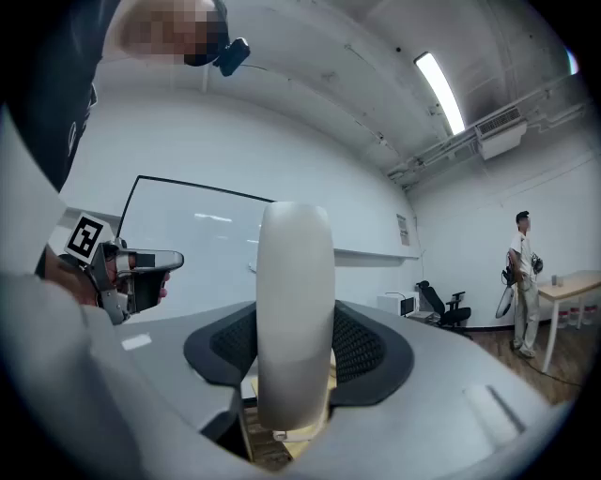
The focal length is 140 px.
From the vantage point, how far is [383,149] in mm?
1945

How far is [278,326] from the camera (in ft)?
0.248

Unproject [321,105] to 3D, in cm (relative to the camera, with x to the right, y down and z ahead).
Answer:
(28.5, -171.3, 144.9)

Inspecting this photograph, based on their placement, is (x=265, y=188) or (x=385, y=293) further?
(x=385, y=293)

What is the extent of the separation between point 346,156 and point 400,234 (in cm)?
155.8

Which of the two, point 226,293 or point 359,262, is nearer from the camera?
point 226,293

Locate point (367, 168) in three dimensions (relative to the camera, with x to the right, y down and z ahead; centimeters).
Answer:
(114.5, -115.7, 213.2)

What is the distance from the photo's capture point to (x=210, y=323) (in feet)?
0.180

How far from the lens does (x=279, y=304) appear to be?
0.079 meters

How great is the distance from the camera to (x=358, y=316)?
0.226ft

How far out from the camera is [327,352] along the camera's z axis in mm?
78

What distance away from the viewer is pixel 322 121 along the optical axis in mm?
1667

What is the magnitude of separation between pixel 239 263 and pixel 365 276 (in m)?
1.547

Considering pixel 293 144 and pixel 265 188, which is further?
pixel 293 144

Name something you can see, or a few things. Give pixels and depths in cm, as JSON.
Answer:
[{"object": "handset", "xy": [293, 319], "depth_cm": 7.7}]

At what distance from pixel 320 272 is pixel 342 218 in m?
1.485

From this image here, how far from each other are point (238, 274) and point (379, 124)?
2.664 meters

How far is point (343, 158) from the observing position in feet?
6.037
